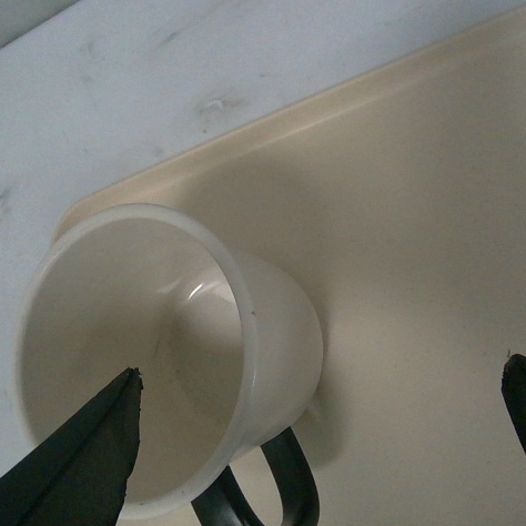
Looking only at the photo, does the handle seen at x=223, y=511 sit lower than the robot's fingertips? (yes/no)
Yes.
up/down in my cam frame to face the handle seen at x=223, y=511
The answer is down.
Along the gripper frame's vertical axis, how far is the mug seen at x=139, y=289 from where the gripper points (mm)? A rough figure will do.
Shift 40 millimetres down.
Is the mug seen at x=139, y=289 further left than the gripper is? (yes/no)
Yes
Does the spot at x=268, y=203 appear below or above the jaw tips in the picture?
In the picture, the spot at x=268, y=203 is above the jaw tips.
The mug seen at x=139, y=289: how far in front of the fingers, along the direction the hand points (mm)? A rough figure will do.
Roughly 98 millimetres ahead of the tips.
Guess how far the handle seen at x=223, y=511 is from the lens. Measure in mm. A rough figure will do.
It's 128 millimetres away.
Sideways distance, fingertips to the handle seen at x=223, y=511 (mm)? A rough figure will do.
From here, 21 millimetres left.
